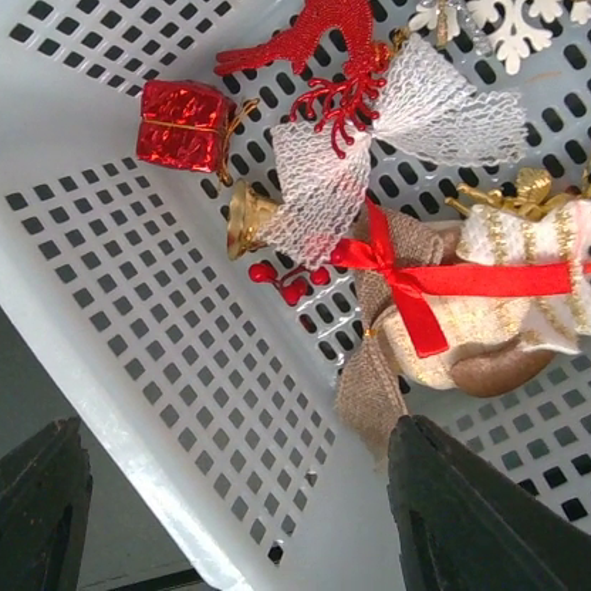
1. If I wanted my jaws lined up with the white perforated plastic basket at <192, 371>, how far would I slide sideways?
1.6cm left
2. I want to know the distance between the gripper fingertips and the red glitter reindeer.
[A] 19.1cm [B] 41.7cm
[A] 19.1cm
3. How far forward, along the gripper's axis, is the red present at <189, 122> from the tips of the jaws?
[A] 7.3cm [B] 15.2cm
[B] 15.2cm
4. In this wrist-cam shot, is the red ribbon at <409, 284> on the left or the right side of the fingers?
[A] left [B] right
[B] right
5. In this wrist-cam shot, is the red present at <189, 122> on the left or the right side of the fingers?
[A] left [B] right
[A] left
6. Along the approach vector, what's the offset from the TCP to the red ribbon at <409, 284>?
[A] 12.1cm [B] 7.4cm
[A] 12.1cm
